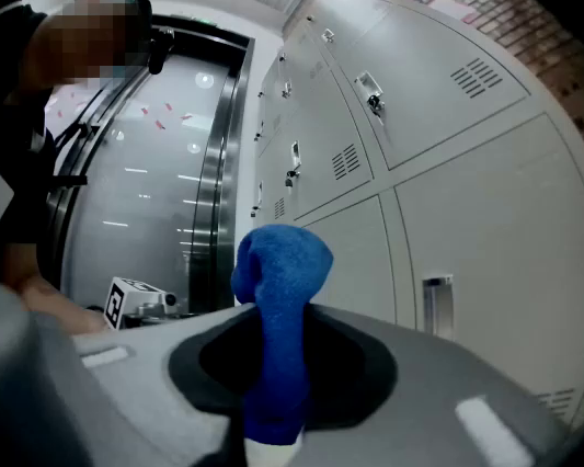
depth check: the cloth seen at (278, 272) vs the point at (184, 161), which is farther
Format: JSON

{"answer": "point at (184, 161)"}

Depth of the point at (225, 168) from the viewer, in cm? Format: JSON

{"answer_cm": 76.1}

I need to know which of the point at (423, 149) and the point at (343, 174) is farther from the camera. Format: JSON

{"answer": "point at (343, 174)"}

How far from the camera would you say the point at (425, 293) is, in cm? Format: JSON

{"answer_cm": 19.3}

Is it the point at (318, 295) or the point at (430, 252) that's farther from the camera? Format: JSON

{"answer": "point at (318, 295)"}

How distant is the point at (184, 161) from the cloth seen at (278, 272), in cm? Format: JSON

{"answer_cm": 110.7}

